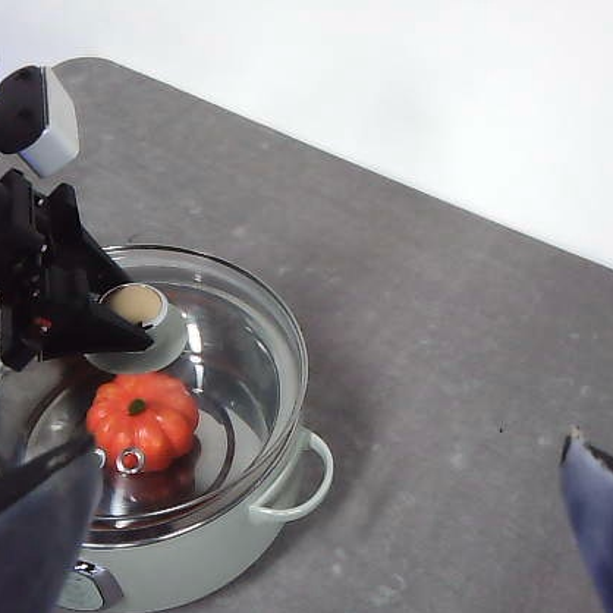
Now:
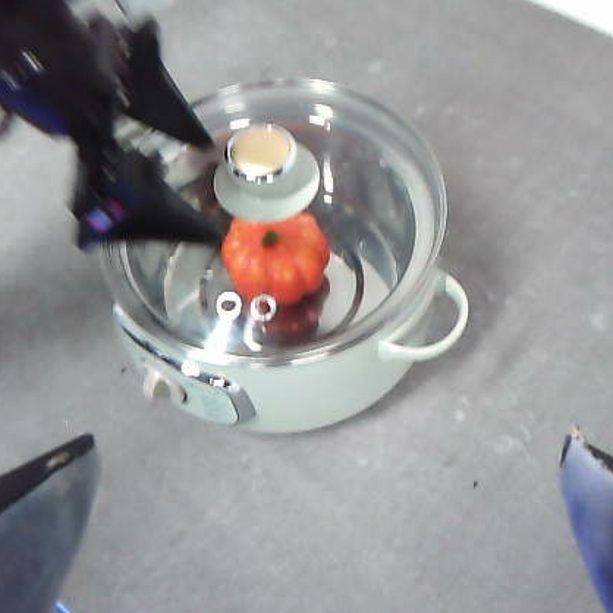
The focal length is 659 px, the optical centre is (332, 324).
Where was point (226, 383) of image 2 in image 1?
[90, 567]
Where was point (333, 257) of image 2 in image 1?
[203, 416]
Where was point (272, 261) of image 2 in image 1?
[139, 428]
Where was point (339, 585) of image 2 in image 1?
out of view
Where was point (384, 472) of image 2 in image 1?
out of view
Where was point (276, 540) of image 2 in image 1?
out of view
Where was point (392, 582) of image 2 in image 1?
out of view
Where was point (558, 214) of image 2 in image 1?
[412, 362]
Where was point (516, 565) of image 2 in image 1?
out of view
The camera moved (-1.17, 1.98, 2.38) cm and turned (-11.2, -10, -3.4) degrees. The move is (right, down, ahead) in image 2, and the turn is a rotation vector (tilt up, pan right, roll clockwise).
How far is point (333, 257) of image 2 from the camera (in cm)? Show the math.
Match in image 1: (203, 416)
Lens distortion: small
With the camera's turn undone = (203, 416) rotated by (11.2, 10, 3.4) degrees = (319, 282)
Shift in y = 282 - 257 = 25 px
Pixels from centre = 282 - 324 = -42 px
Depth = (focal length * move down - pixels from centre * move ahead) / shift = (659 * 1.98 - (-42) * 2.38) / 25 = (1304.82 - (-99.96)) / 25 = 1404.78 / 25 = 56.2 cm
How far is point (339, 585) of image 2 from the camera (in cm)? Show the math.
Match in image 1: out of view, so can't triangulate
Depth: about 46.6 cm
